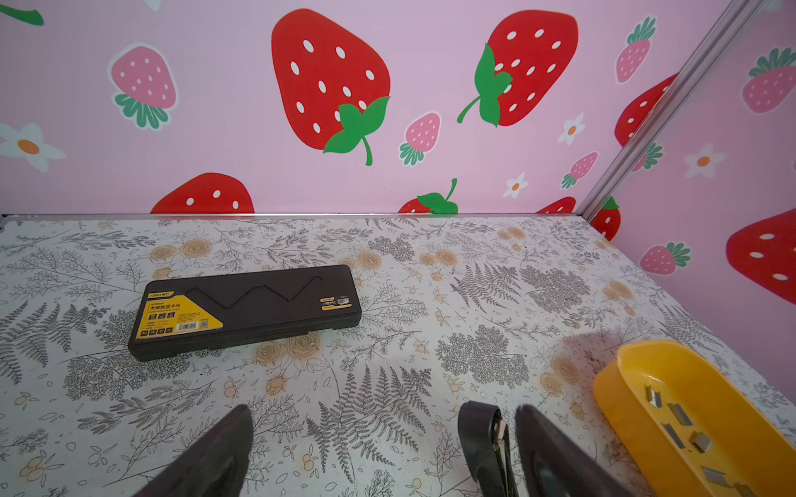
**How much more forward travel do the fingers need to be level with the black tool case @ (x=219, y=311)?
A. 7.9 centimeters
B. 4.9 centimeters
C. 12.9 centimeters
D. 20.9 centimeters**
D.

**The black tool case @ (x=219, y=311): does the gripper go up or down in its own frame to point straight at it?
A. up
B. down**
B.

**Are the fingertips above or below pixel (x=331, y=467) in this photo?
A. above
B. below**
A.

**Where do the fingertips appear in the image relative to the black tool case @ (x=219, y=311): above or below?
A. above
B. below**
B.

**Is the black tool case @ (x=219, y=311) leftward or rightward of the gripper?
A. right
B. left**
B.

